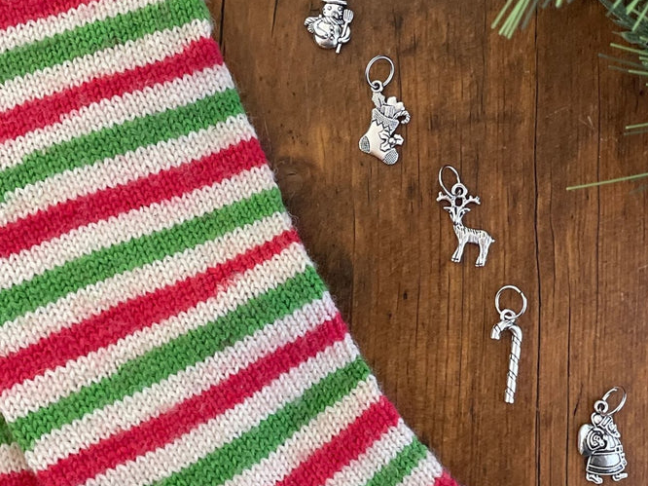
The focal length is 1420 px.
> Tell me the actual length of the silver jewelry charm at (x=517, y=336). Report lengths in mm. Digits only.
31
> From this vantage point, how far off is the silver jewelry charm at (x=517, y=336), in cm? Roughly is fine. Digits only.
37
